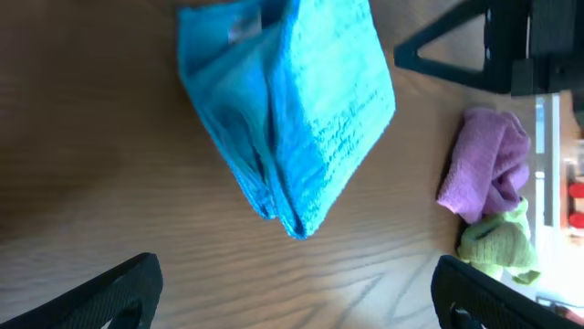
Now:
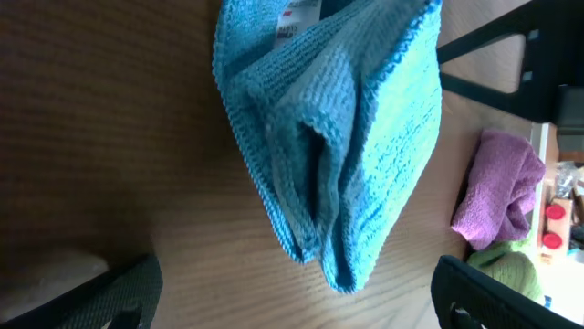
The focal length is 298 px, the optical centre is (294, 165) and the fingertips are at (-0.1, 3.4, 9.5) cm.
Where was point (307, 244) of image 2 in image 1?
[258, 195]
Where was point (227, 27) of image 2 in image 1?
[186, 44]
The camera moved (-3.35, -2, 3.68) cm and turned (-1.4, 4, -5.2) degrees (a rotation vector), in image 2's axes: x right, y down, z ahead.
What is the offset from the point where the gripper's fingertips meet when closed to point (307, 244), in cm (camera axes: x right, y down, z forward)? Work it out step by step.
In image 1: (258, 195)
Lens distortion: small
Corrected for the turn = (258, 195) rotated by (1.4, -4, 5.2) degrees = (235, 184)
Parallax in x = 235 − 307 = -72 px
Pixels from centre = 235 − 294 = -59 px
Depth = (focal length × move right − pixels from centre × move ahead) ÷ parallax = (298 × (-3.35) − (-59) × 3.68) ÷ (-72) = (-998.3 − (-217.12)) ÷ (-72) = -781.18 ÷ (-72) = 10.8 cm
Right of the camera = (x − centre x) × depth ÷ focal length = (307 − 294) × 10.8 ÷ 298 = 0.5 cm
Down from the camera = (y − centre y) × depth ÷ focal length = (244 − 165) × 10.8 ÷ 298 = 2.9 cm
Offset = (right, down, depth) − fingertips = (0.5, 2.9, 10.8) − (-0.1, 3.4, 9.5) = (0.6, -0.5, 1.3) cm
Between the fingers? maybe
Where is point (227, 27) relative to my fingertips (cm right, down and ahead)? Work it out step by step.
In image 1: (186, 44)
Lens distortion: small
Corrected for the turn = (186, 44) rotated by (1.4, -4, 5.2) degrees = (173, 21)
Parallax in x = 173 − 227 = -54 px
Pixels from centre = 173 − 294 = -121 px
Depth = (focal length × move right − pixels from centre × move ahead) ÷ parallax = (298 × (-3.35) − (-121) × 3.68) ÷ (-54) = (-998.3 − (-445.28)) ÷ (-54) = -553.02 ÷ (-54) = 10.2 cm
Right of the camera = (x − centre x) × depth ÷ focal length = (227 − 294) × 10.2 ÷ 298 = -2.3 cm
Down from the camera = (y − centre y) × depth ÷ focal length = (27 − 165) × 10.2 ÷ 298 = -4.7 cm
Offset = (right, down, depth) − fingertips = (-2.3, -4.7, 10.2) − (-0.1, 3.4, 9.5) = (-2.2, -8.1, 0.7) cm
Between the fingers? no
